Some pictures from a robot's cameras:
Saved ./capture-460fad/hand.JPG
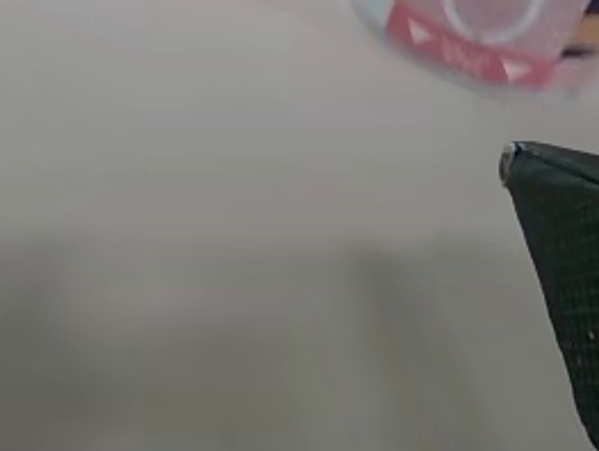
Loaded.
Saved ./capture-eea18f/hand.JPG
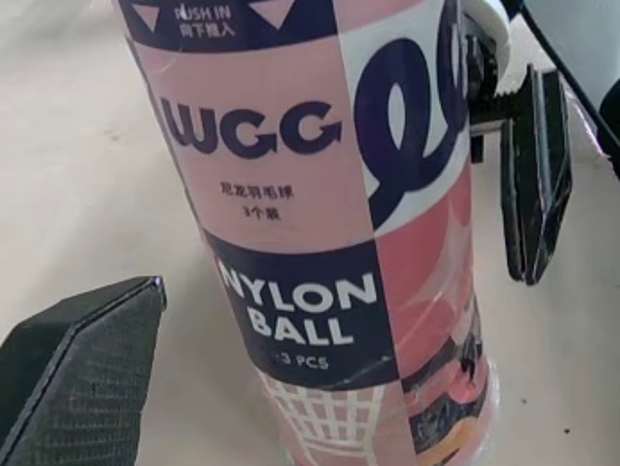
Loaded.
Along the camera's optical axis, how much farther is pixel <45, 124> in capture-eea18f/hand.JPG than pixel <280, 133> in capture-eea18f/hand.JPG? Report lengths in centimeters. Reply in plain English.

About 30.1 cm.

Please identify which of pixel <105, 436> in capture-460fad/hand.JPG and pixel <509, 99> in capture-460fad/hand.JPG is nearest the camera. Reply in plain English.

That's pixel <105, 436> in capture-460fad/hand.JPG.

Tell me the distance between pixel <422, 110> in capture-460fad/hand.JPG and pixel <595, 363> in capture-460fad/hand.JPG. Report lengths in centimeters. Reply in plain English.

I'd say 10.9 cm.

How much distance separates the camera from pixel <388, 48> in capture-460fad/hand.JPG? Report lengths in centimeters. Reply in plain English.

Depth: 20.9 cm.

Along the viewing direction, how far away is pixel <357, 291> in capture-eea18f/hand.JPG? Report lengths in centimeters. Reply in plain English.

Somewhere near 14.2 cm.

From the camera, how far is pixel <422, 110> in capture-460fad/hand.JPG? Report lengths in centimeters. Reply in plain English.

I'd say 19.4 cm.

